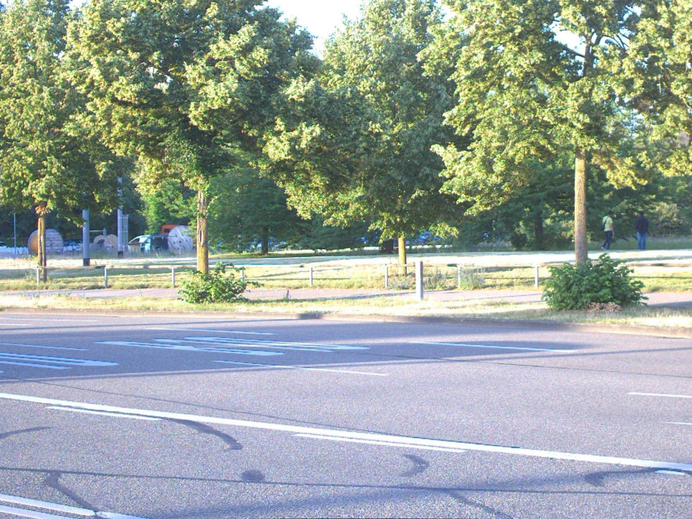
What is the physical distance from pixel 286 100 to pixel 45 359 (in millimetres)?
15854

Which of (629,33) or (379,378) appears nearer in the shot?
(379,378)

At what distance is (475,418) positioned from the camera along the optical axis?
1263 cm

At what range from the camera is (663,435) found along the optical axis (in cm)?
1147

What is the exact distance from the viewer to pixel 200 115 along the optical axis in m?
34.4

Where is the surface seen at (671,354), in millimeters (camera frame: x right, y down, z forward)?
(4308, 1256, 19610)

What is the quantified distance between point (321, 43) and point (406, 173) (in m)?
5.18

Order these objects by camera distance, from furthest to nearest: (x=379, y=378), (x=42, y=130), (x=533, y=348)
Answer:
1. (x=42, y=130)
2. (x=533, y=348)
3. (x=379, y=378)

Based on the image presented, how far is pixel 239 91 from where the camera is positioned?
106 ft

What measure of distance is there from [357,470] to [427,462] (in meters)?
0.60

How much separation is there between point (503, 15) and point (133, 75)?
31.2 feet

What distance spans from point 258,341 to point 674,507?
14509 mm

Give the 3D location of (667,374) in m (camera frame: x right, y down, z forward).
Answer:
(3.69, 1.31, 16.99)

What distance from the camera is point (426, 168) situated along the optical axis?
39.6m

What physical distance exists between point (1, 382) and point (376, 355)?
565 centimetres

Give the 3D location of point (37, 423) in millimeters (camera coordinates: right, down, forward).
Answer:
(-2519, 1330, 12130)

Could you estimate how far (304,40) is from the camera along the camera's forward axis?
3467 centimetres

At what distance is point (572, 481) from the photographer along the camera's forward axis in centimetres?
935

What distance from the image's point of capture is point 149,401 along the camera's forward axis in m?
13.8

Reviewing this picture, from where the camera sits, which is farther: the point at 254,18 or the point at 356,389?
the point at 254,18

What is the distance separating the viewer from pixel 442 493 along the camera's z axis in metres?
8.86

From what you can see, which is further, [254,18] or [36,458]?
[254,18]

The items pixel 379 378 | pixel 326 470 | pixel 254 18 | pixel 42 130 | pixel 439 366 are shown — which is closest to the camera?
pixel 326 470
